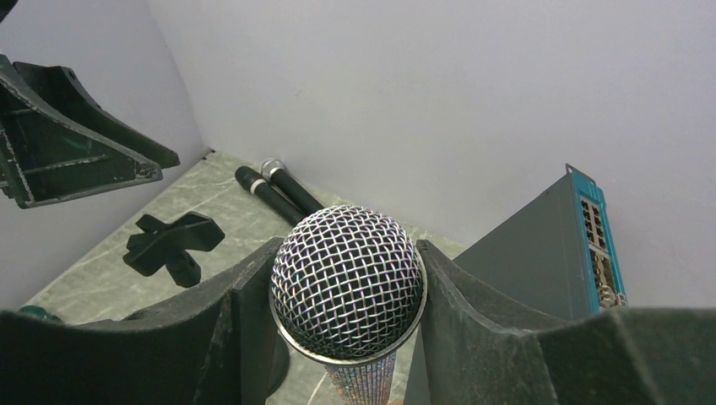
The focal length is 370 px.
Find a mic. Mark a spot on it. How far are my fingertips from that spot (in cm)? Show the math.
Where the fingertips would meet: pixel (350, 246), depth ≈ 14.9 cm
Mic: pixel (349, 278), depth ≈ 10.2 cm
Forward = object depth - fingertip depth = 10.2 - 14.9 = -4.7 cm
Right of the fingertips ≈ 0.1 cm
Down from the fingertips ≈ 0.3 cm
Total distance = sqrt(forward^2 + right^2 + down^2) = sqrt((-4.7)^2 + 0.1^2 + 0.3^2) = 4.7 cm
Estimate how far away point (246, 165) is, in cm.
84.0
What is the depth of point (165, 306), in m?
0.081
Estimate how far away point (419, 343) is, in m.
0.520
